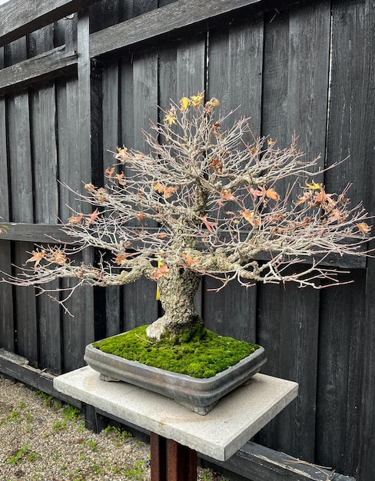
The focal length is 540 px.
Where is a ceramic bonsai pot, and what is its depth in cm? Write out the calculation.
Pixel: (175, 381)
Edge pixels: (84, 359), (244, 383)
Span in pixels = sqrt((244 - 84)^2 + (383 - 359)^2) = 162 px
Physical span: about 36.4 cm
Depth = focal length * physical span / span in pixels = 540 * 36.4 / 162 = 121.3 cm
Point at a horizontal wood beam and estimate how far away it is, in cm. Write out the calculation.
Pixel: (272, 466)
Edge pixels: (200, 455), (353, 478)
Span in pixels = sqrt((353 - 200)^2 + (478 - 455)^2) = 155 px
Physical span: about 49.4 cm
Depth = focal length * physical span / span in pixels = 540 * 49.4 / 155 = 172.1 cm
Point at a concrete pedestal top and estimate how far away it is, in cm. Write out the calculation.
Pixel: (180, 419)
Edge pixels: (54, 385), (273, 417)
Span in pixels = sqrt((273 - 54)^2 + (417 - 385)^2) = 221 px
Physical span: about 50.0 cm
Depth = focal length * physical span / span in pixels = 540 * 50.0 / 221 = 122.2 cm
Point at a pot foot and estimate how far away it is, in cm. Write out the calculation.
Pixel: (197, 408)
Edge pixels: (174, 399), (212, 409)
Span in pixels = sqrt((212 - 174)^2 + (409 - 399)^2) = 39 px
Physical span: about 8.7 cm
Depth = focal length * physical span / span in pixels = 540 * 8.7 / 39 = 120.5 cm
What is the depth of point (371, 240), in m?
1.467
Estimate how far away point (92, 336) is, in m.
2.162
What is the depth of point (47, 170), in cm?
242.3
